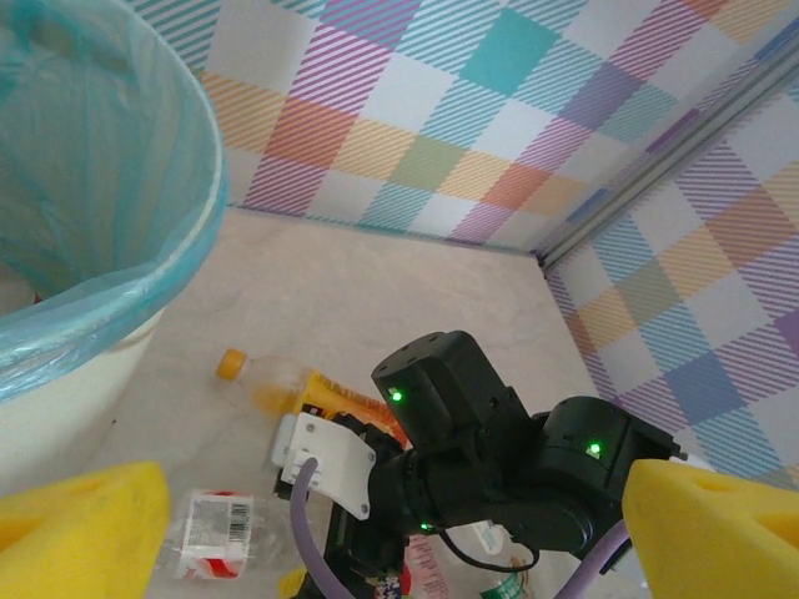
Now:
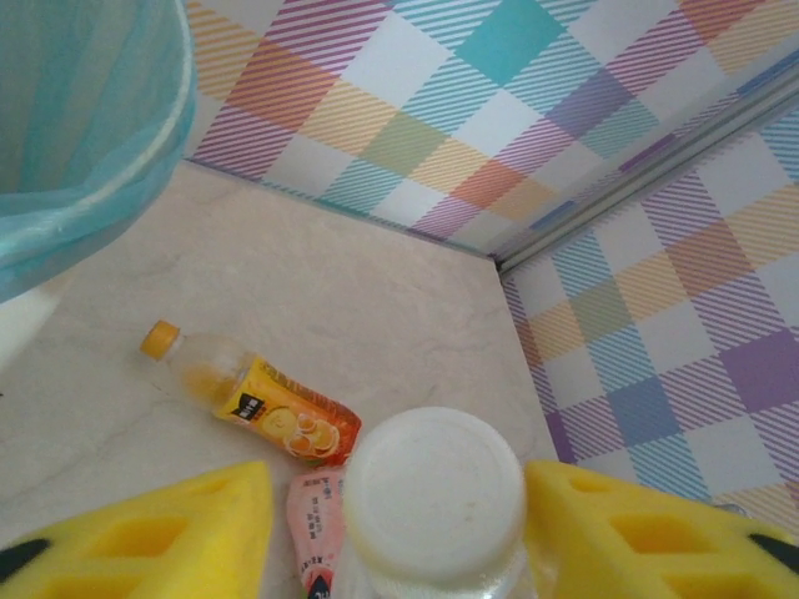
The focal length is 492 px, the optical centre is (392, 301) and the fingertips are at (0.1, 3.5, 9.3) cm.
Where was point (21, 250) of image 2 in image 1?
[124, 307]
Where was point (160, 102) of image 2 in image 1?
[202, 187]
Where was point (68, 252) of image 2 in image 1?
[153, 304]
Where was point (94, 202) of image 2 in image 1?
[165, 268]
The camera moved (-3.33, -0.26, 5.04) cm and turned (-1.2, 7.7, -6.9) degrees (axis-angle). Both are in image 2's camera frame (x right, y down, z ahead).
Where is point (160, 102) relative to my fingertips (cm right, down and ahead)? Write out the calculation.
Match in image 1: (202, 187)
Lens distortion: small
With the camera's turn undone = (202, 187) rotated by (1.2, -7.7, 6.9) degrees = (137, 141)
Shift in y = 141 - 102 = 39 px
Pixels from centre = 141 - 301 = -160 px
Depth = (focal length · move down - pixels from centre · move ahead) / shift = (492 · (-0.26) - (-160) · 5.04) / 39 = (-127.92 - (-806.4)) / 39 = 678.48 / 39 = 17.4 cm
Right of the camera = (x - centre x) · depth / focal length = (160 - 392) · 17.4 / 492 = -8.2 cm
Down from the camera = (y - centre y) · depth / focal length = (102 - 301) · 17.4 / 492 = -7.0 cm
From the fingertips = (right, down, depth) - fingertips = (-8.2, -7.0, 17.4) - (0.1, 3.5, 9.3) = (-8.3, -10.5, 8.1) cm
If I closed now, would that point be between the fingertips? no
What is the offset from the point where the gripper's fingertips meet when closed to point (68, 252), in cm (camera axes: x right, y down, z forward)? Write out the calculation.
Match in image 1: (153, 304)
Lens distortion: small
With the camera's turn undone = (153, 304) rotated by (1.2, -7.7, 6.9) degrees = (67, 258)
Shift in y = 258 - 252 = 6 px, too small to triangulate
Depth by eye ≈ 12.8 cm
Right of the camera ≈ -8.6 cm
Down from the camera ≈ -1.3 cm
From the fingertips = (right, down, depth) - fingertips = (-8.6, -1.3, 12.8) - (0.1, 3.5, 9.3) = (-8.7, -4.8, 3.5) cm
If I closed now, would that point be between the fingertips? no
